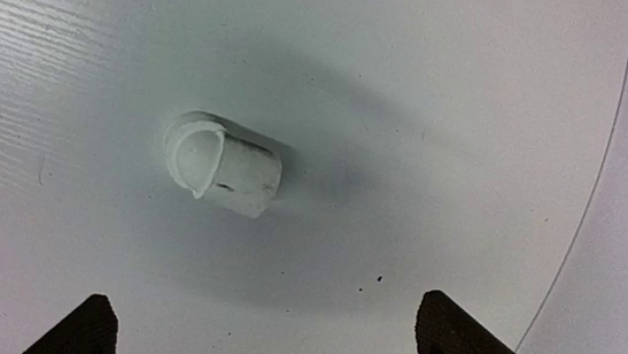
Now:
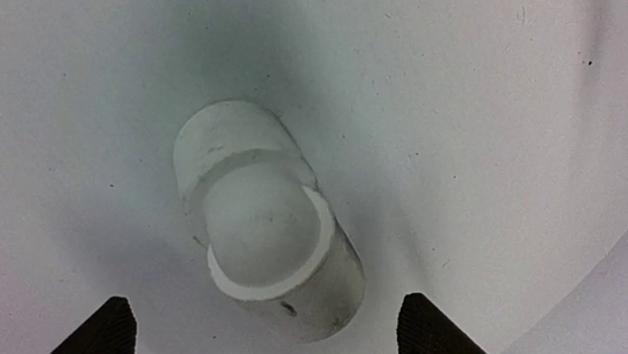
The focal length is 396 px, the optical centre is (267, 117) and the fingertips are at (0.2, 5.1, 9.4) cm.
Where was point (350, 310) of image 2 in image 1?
[271, 177]
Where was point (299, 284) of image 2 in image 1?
[215, 170]
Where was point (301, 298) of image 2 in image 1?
[224, 176]
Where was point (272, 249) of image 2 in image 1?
[200, 163]
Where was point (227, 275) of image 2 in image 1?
[191, 187]
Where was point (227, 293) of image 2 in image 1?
[197, 197]
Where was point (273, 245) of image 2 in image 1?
[200, 160]
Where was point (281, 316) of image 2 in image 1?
[227, 194]
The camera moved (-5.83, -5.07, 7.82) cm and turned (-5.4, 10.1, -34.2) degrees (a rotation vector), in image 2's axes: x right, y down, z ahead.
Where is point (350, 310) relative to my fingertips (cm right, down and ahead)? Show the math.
Same point in image 1: (271, 177)
Lens distortion: too large to triangulate
Depth ≈ 9.0 cm
Right of the camera ≈ 2.1 cm
Down from the camera ≈ 4.9 cm
From the fingertips = (right, down, depth) − fingertips = (2.1, 4.9, 9.0) − (0.2, 5.1, 9.4) = (1.9, -0.2, -0.4) cm
Between the fingers? yes
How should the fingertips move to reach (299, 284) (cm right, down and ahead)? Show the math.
Same point in image 1: (215, 170)
Lens distortion: small
Corrected for the turn = (215, 170) rotated by (5.4, -10.1, 34.2) degrees = (135, 75)
Parallax in y = 75 − 284 = -209 px
Pixels from centre = 75 − 117 = -42 px
Depth = (focal length × move down − pixels from centre × move ahead) ÷ parallax = (396 × (-5.07) − (-42) × 7.82) ÷ (-209) = (-2007.72 − (-328.44)) ÷ (-209) = -1679.28 ÷ (-209) = 8.0 cm
Right of the camera ≈ 0.7 cm
Down from the camera ≈ 3.6 cm
From the fingertips = (right, down, depth) − fingertips = (0.7, 3.6, 8.0) − (0.2, 5.1, 9.4) = (0.5, -1.5, -1.4) cm
Between the fingers? no
